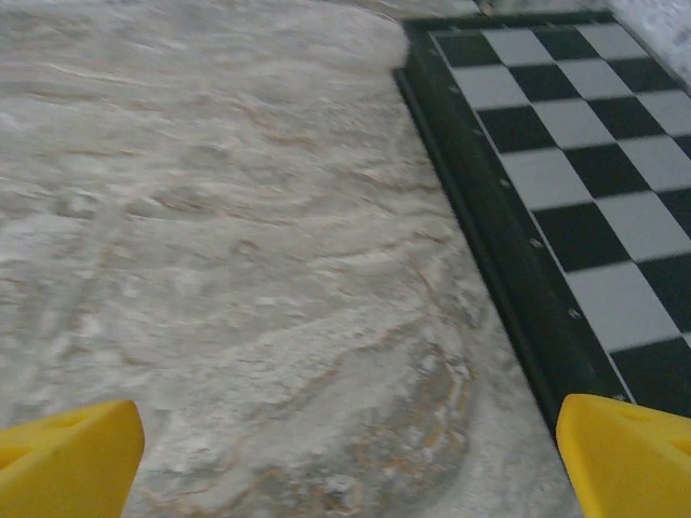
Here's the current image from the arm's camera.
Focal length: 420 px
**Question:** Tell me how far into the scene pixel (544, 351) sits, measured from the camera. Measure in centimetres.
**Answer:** about 20.5 centimeters

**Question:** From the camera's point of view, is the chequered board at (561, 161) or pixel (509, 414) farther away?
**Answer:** the chequered board at (561, 161)

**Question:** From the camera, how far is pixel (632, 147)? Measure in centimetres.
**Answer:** about 25.3 centimeters

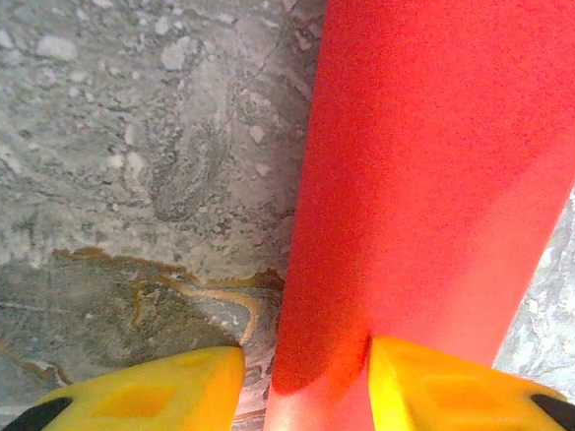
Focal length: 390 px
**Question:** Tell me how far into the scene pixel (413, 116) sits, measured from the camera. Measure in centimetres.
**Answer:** about 7.2 centimeters

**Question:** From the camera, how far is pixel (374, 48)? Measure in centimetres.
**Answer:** about 6.5 centimeters

